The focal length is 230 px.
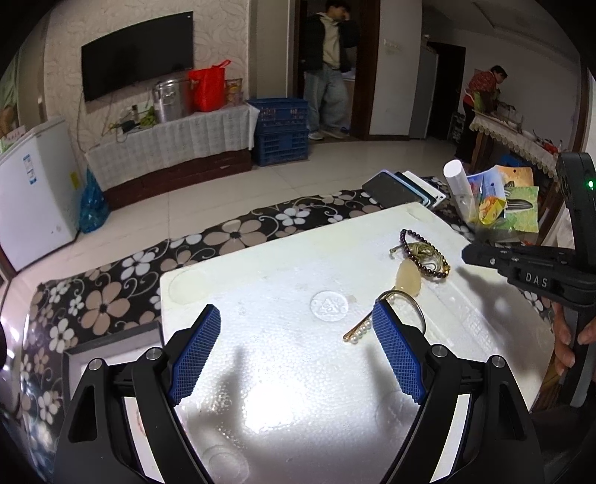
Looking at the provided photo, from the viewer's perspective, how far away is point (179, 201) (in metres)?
1.300

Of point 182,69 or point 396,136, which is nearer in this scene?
point 182,69

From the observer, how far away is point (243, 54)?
4.249ft

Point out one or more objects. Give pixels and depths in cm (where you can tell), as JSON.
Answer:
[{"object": "grey tray", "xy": [111, 339], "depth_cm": 18.6}, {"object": "bangle", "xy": [404, 297]}]

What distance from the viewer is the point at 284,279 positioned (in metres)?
0.190

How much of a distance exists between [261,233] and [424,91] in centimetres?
329.2

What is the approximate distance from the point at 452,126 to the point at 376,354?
4.435 m

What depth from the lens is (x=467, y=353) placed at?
0.433ft

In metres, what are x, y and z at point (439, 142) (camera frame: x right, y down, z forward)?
(2.346, -1.730, 2.996)

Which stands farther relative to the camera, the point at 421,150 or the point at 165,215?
the point at 421,150

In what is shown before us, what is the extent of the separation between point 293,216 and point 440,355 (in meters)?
0.378

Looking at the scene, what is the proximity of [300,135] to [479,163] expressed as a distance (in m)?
2.054

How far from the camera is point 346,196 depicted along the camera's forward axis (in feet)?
1.612

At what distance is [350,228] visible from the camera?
244 mm

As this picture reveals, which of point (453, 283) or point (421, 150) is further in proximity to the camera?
point (421, 150)

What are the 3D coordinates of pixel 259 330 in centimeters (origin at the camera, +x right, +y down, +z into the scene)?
(-2.8, 5.9, 15.4)

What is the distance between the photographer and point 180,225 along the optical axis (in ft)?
3.657

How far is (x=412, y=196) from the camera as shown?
1.421 ft
